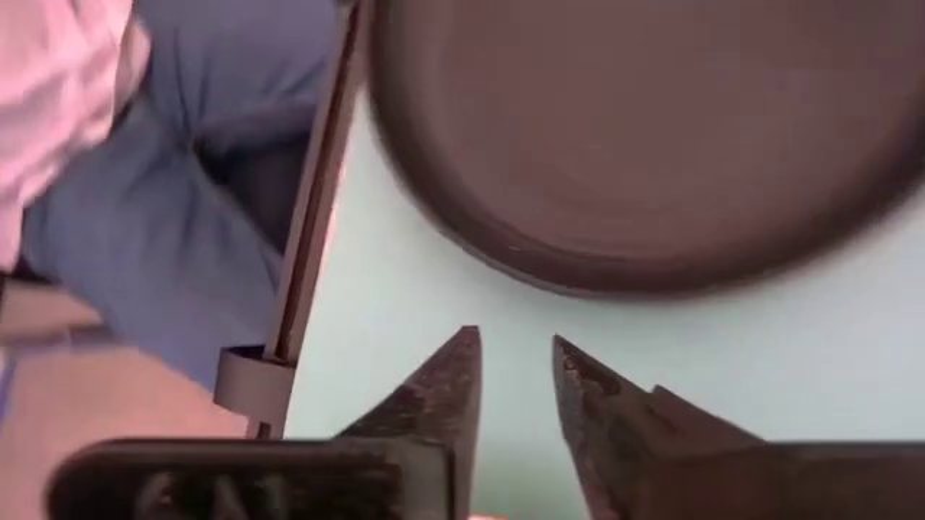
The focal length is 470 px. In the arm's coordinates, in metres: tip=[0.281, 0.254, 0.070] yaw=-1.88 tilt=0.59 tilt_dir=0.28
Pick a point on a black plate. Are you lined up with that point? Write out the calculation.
Black plate: at (651, 132)
Where the gripper would land: (558, 334)
Gap right in the picture ~ 0.035 m
Gap up in the picture ~ 0.072 m
Picture right, in the arm's axes = (cos(yaw), sin(yaw)) = (cos(-1.88), sin(-1.88)) = (-0.304, -0.953)
Picture up, in the arm's axes = (-sin(yaw), cos(yaw)) = (0.953, -0.304)
Move = gap right * picture right + gap up * picture up = 0.035 * (-0.304, -0.953) + 0.072 * (0.953, -0.304) = (0.058, -0.055) m
Goal = tip + move = (0.281, 0.254) + (0.058, -0.055) = (0.339, 0.199) m
Distance to move = sqrt(0.058**2 + (-0.055)**2) = 0.080 m
Lined up (within 0.02 m)? 0.080 >= 0.02, so no
